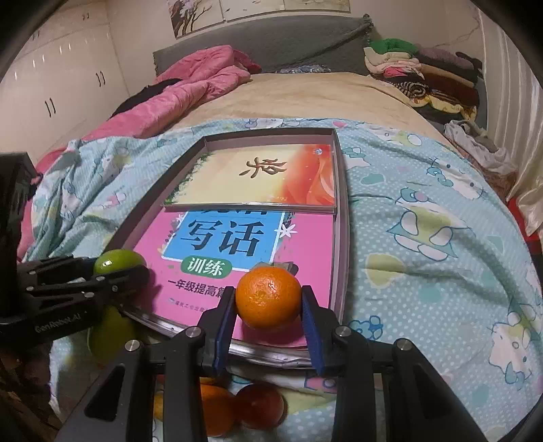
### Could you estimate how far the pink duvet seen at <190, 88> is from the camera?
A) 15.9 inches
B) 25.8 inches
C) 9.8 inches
B

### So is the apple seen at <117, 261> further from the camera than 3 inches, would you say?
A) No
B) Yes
B

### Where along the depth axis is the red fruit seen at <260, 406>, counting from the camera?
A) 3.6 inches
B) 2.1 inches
A

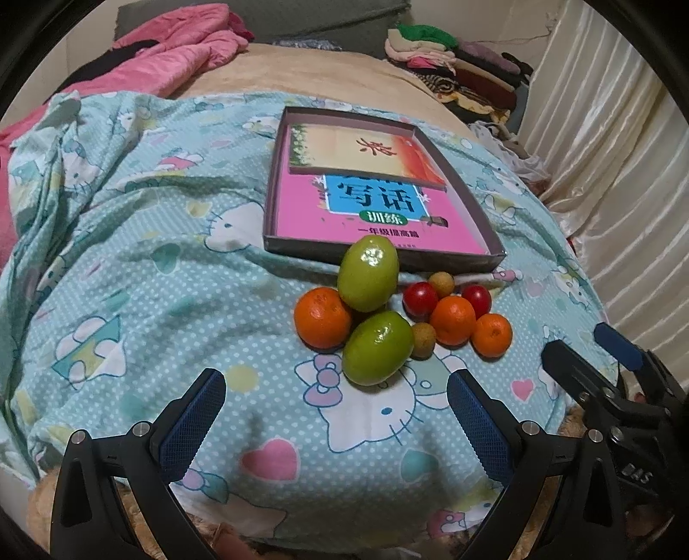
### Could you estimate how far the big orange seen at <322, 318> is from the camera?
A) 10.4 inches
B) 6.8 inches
B

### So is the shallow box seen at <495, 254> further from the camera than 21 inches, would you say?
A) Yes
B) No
B

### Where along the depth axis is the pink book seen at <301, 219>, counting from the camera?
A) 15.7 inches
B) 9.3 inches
B

